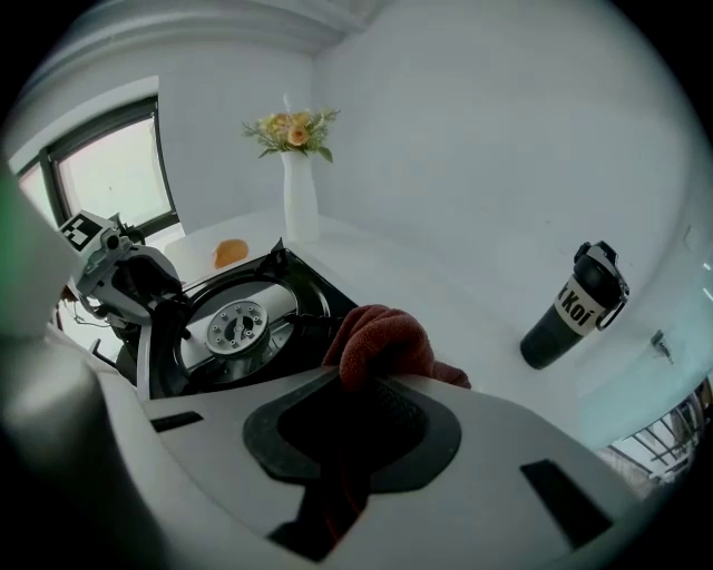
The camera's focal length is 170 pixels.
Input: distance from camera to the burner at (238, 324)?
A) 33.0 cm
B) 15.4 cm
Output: B
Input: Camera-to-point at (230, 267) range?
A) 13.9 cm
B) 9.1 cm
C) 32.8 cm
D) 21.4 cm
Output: D
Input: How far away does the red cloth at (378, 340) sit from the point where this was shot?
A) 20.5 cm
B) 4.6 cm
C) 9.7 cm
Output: C
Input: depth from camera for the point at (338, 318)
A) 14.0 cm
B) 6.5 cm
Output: A
